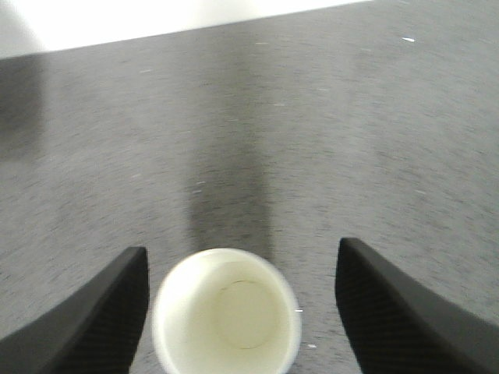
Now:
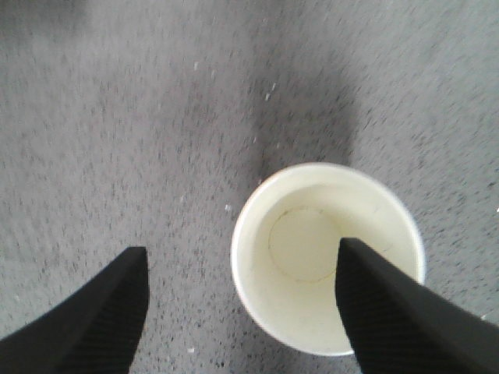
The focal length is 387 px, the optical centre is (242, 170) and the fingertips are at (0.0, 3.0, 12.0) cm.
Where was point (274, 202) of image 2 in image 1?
[197, 282]
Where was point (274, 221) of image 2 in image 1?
[216, 297]
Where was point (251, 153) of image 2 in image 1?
[190, 241]
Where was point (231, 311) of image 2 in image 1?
out of view
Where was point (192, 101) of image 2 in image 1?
[136, 205]
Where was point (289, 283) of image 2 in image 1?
[233, 352]
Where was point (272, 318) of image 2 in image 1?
out of view
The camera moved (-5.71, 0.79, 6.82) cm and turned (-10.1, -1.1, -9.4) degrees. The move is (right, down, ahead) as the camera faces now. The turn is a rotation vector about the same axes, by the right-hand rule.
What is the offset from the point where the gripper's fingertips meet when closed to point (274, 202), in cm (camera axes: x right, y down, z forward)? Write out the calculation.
Same point in image 1: (197, 282)
Lens distortion: small
Without the rotation = (197, 282) rotated by (10.1, 1.1, 9.4) degrees = (194, 203)
Parallax in x = 194 - 274 = -80 px
Pixels from centre = 194 - 242 = -48 px
Depth = (focal length * move right - pixels from centre * move ahead) / parallax = (387 * (-5.71) - (-48) * 6.82) / (-80) = (-2209.77 - (-327.36)) / (-80) = -1882.41 / (-80) = 23.5 cm
Right of the camera = (x - centre x) * depth / focal length = (274 - 242) * 23.5 / 387 = 1.9 cm
Down from the camera = (y - centre y) * depth / focal length = (202 - 170) * 23.5 / 387 = 1.9 cm
From the fingertips = (right, down, depth) - fingertips = (1.9, 1.9, 23.5) - (0.0, 3.0, 12.0) = (1.9, -1.1, 11.5) cm
Would the fingertips close on that exact spot? no
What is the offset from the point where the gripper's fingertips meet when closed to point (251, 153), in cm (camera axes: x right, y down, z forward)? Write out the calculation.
Same point in image 1: (190, 241)
Lens distortion: small
Without the rotation = (190, 241) rotated by (10.1, 1.1, 9.4) degrees = (193, 164)
Parallax in x = 193 - 251 = -58 px
Pixels from centre = 193 - 242 = -49 px
Depth = (focal length * move right - pixels from centre * move ahead) / parallax = (387 * (-5.71) - (-49) * 6.82) / (-58) = (-2209.77 - (-334.18)) / (-58) = -1875.59 / (-58) = 32.3 cm
Right of the camera = (x - centre x) * depth / focal length = (251 - 242) * 32.3 / 387 = 0.8 cm
Down from the camera = (y - centre y) * depth / focal length = (153 - 170) * 32.3 / 387 = -1.4 cm
From the fingertips = (right, down, depth) - fingertips = (0.8, -1.4, 32.3) - (0.0, 3.0, 12.0) = (0.8, -4.4, 20.3) cm
Would the fingertips close on that exact spot? no
